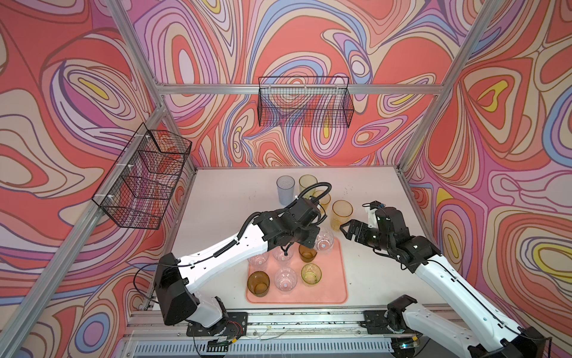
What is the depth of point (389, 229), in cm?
58.8
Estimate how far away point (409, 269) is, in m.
0.546
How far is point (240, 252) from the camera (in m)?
0.462
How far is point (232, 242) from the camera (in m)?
0.457
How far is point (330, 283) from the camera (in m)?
0.829
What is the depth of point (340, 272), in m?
0.860
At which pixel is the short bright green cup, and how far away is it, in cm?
(311, 274), 85.0 cm
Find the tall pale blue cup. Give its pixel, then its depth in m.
(285, 184), 1.044 m
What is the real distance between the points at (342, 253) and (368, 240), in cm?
27.1
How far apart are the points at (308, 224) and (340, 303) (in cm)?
41.1
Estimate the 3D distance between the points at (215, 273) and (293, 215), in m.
0.220
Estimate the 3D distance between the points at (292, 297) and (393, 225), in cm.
47.2
